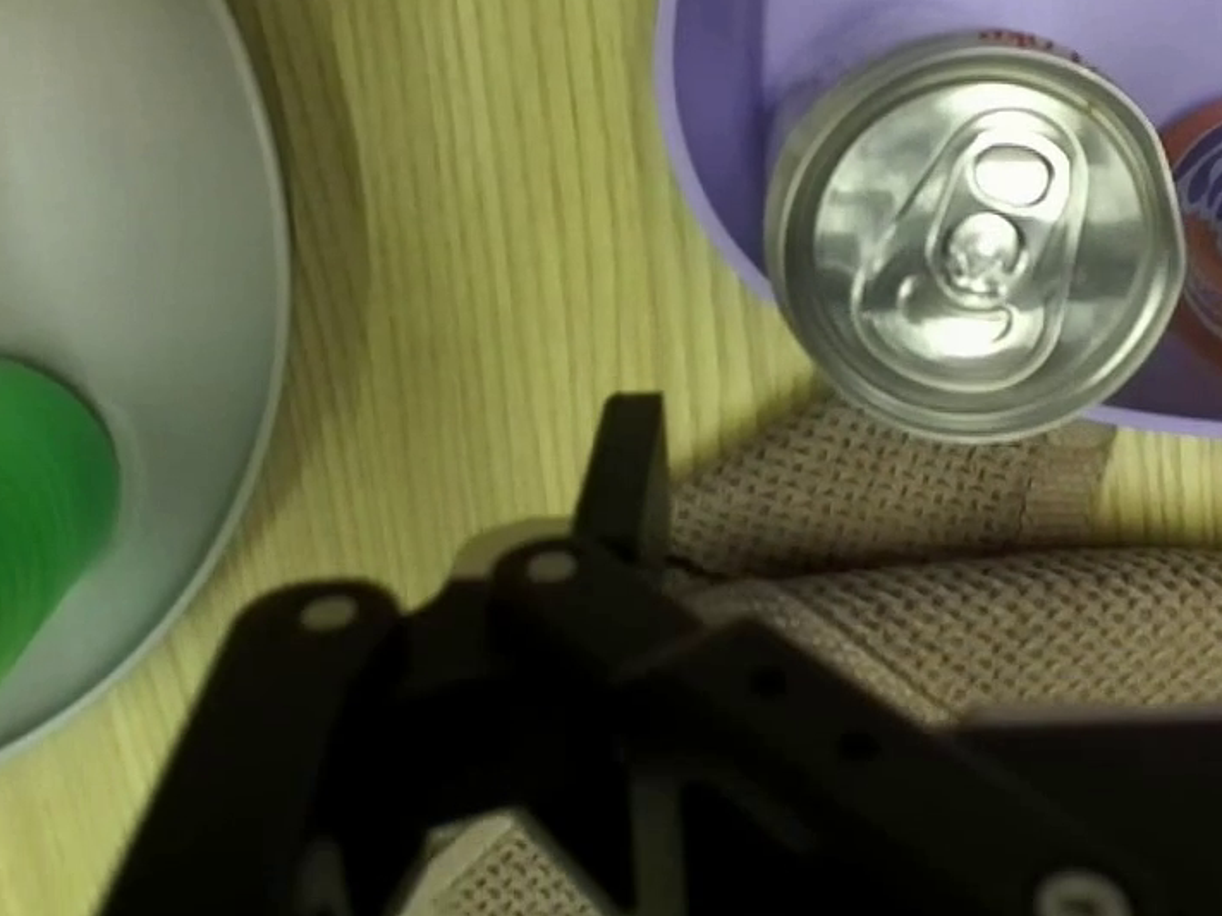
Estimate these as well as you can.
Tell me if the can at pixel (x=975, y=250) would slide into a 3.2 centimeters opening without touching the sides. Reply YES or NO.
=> NO.
